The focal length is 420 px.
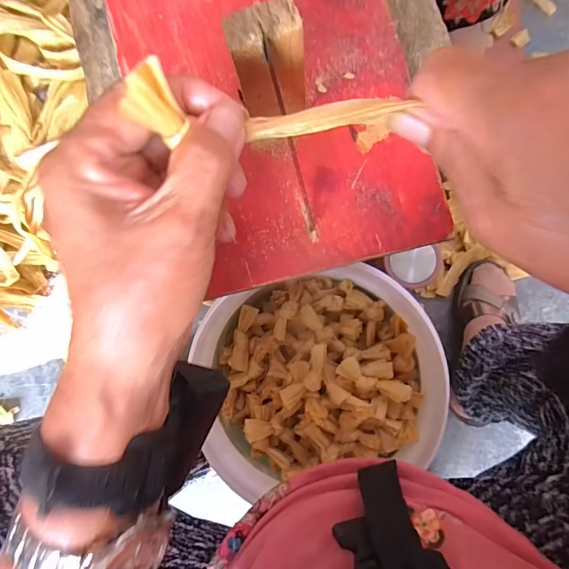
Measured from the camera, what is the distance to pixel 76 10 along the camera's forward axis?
0.283m

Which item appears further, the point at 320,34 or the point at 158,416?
the point at 320,34

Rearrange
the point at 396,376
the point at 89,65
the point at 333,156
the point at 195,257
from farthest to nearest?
1. the point at 396,376
2. the point at 89,65
3. the point at 333,156
4. the point at 195,257

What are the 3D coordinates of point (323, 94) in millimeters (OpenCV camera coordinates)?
(23, -113, 254)

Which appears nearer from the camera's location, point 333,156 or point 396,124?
point 396,124

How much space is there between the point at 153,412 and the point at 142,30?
0.234 meters

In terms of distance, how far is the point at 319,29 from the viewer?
25.9 centimetres

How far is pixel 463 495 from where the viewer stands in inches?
12.33

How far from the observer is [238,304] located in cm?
50.7

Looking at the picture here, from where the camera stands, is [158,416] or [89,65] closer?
[158,416]

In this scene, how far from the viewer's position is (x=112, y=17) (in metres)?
0.270

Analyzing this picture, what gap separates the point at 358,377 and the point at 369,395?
0.031 metres

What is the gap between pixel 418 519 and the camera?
0.291 meters

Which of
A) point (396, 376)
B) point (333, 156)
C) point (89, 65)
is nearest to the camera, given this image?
point (333, 156)

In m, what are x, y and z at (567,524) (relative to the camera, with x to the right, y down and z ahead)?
(0.183, 0.156, 0.275)

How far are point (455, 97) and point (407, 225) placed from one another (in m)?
0.102

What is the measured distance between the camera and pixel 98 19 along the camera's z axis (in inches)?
11.19

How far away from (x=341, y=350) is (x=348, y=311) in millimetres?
50

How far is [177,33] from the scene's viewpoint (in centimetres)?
26.6

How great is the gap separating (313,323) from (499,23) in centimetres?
62.6

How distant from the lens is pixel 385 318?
50.2cm

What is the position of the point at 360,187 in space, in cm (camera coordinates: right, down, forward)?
(4.4, -5.6, 24.7)

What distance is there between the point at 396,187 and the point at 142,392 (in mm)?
175
